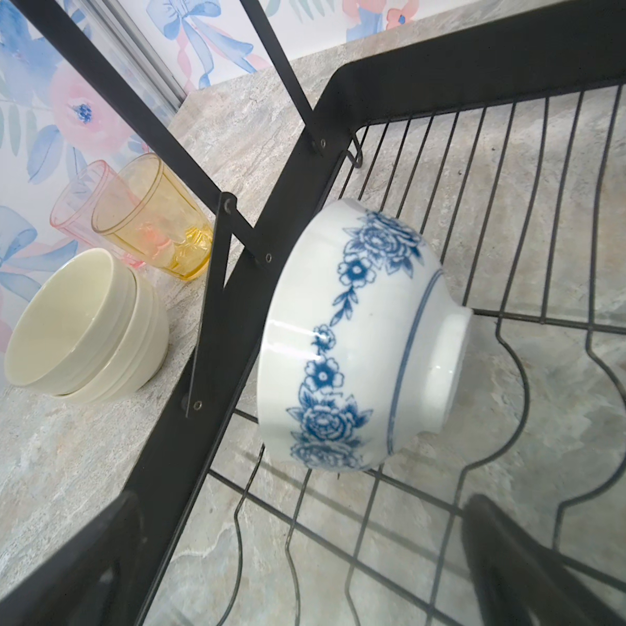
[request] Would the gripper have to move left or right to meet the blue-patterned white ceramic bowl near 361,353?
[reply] right
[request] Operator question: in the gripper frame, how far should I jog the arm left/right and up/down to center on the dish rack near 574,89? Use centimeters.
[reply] right by 16.8, then up by 10.5
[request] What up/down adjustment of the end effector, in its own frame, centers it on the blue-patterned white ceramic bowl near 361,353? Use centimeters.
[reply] up by 2.9
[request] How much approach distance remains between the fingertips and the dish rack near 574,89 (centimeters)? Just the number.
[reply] 18.2
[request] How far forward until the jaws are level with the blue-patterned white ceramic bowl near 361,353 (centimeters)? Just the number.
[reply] 2.9
